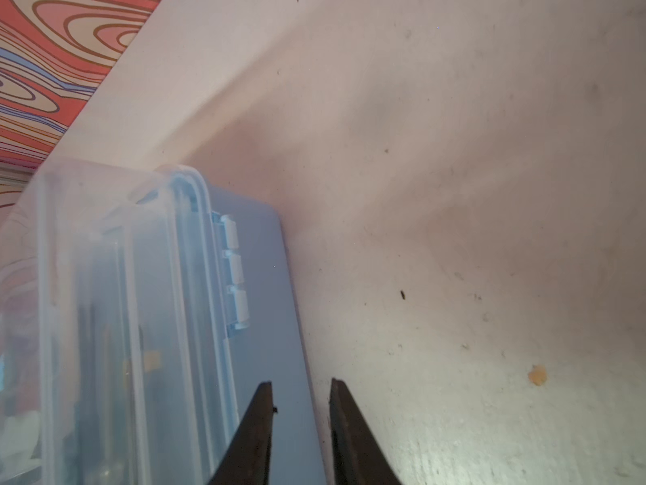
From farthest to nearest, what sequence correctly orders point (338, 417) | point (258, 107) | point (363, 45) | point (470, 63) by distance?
1. point (258, 107)
2. point (363, 45)
3. point (470, 63)
4. point (338, 417)

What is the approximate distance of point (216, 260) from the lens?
0.407 ft

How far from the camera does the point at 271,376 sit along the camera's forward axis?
142 mm

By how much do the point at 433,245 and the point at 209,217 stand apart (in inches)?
4.46

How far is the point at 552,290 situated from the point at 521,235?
2.4cm

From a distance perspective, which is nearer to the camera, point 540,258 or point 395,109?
point 540,258

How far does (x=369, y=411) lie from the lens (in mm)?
157

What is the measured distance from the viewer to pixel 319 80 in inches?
7.19

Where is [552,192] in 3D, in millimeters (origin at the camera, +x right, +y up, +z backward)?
(95, 20, -124)

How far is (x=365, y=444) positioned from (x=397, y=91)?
158 mm

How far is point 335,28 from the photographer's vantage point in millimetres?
178

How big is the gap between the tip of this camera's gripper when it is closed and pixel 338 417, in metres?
0.02

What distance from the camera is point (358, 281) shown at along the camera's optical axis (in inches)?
6.41

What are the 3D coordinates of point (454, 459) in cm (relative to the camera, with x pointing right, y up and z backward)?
(6.2, -9.6, -13.6)

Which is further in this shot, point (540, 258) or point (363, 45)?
point (363, 45)

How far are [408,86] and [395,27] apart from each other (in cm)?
3.6

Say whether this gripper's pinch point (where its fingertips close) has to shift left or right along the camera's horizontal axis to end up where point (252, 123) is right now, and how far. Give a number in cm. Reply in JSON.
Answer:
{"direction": "left", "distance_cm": 4.7}

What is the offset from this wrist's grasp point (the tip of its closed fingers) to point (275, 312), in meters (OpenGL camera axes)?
(-0.019, 0.011, -0.065)

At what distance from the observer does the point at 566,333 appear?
11.9cm

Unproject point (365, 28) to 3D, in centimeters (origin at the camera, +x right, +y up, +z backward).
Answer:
(2.5, 12.2, -16.8)

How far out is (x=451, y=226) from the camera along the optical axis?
141mm

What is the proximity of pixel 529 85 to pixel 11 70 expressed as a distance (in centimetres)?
63.4

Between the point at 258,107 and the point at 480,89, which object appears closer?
the point at 480,89

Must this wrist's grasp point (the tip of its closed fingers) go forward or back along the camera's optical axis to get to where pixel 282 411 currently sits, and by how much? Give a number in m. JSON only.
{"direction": "forward", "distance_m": 0.051}

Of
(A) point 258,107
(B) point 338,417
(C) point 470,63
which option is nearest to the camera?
(B) point 338,417

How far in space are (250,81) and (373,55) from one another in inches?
4.08

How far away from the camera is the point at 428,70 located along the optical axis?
0.490ft
